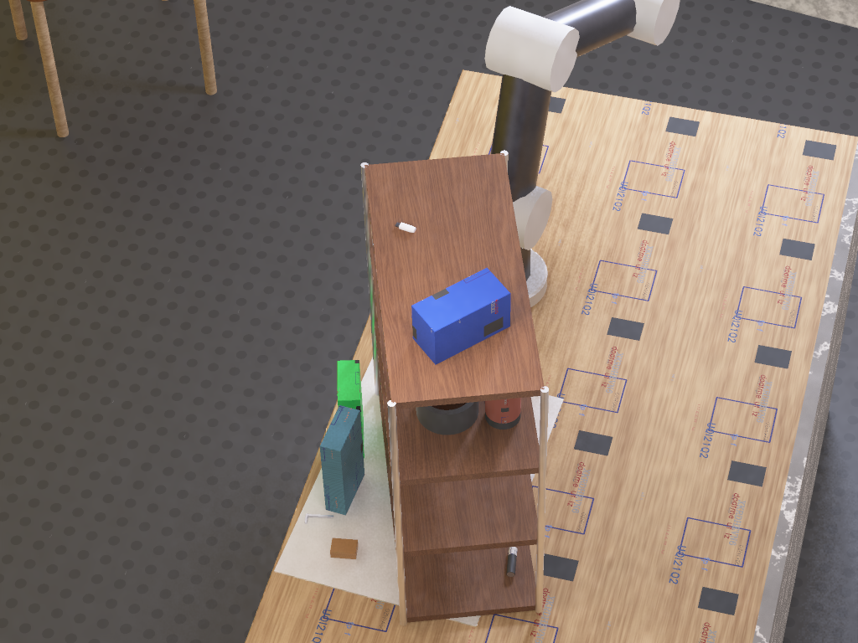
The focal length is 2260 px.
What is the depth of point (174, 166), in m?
5.429
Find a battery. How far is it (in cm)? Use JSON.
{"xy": [511, 562], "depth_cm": 361.5}
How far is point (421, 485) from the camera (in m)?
3.512
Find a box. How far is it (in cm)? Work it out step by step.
Pixel: (461, 316)
Edges: (414, 339), (508, 291)
Size in pixels = sqrt((508 - 414)^2 + (339 - 291)^2) = 106 px
True size ≈ 15.0 cm
Depth = focal length * true size / size in pixels = 2260 * 15.0 / 106 = 319.8 cm
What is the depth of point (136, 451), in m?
4.867
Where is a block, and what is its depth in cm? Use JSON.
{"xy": [343, 548], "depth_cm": 365.2}
